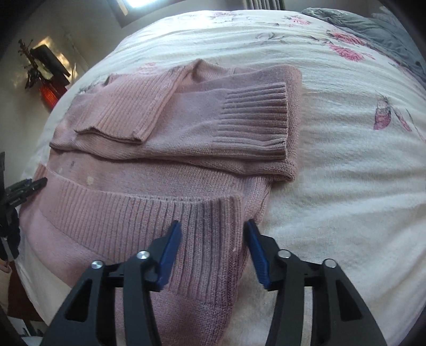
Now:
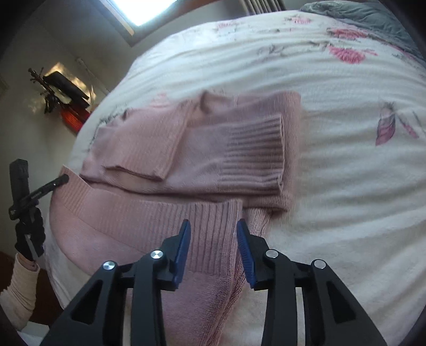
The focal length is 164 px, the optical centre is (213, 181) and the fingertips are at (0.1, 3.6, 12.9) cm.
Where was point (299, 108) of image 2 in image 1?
[300, 84]
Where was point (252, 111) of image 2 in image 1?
[251, 80]
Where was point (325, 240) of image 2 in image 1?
[334, 213]
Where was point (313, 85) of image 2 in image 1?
[313, 70]
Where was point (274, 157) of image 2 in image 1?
[277, 122]
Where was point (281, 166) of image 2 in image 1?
[285, 131]
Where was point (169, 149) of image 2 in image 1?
[154, 110]
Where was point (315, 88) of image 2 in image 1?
[315, 72]
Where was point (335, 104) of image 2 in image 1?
[334, 88]
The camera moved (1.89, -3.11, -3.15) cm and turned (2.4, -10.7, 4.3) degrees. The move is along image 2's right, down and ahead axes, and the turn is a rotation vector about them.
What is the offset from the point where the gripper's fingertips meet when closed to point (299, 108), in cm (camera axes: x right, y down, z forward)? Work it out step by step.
In image 1: (300, 84)
Lens distortion: too large to triangulate
Estimated depth: about 16.6 cm
Right of the camera: about 10.4 cm
Down from the camera: about -8.9 cm
Offset = (right, down, depth) - fingertips = (10.4, -8.9, 16.6) - (0.1, 3.6, 12.9) = (10.3, -12.5, 3.7) cm
Is that point where the fingertips would close? no
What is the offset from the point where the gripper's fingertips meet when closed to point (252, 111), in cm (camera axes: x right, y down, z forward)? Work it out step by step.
In image 1: (251, 80)
Lens distortion: too large to triangulate
Estimated depth: about 19.6 cm
Right of the camera: about 5.0 cm
Down from the camera: about -9.1 cm
Offset = (right, down, depth) - fingertips = (5.0, -9.1, 19.6) - (0.1, 3.6, 12.9) = (4.9, -12.7, 6.7) cm
Is that point where the fingertips would close? no
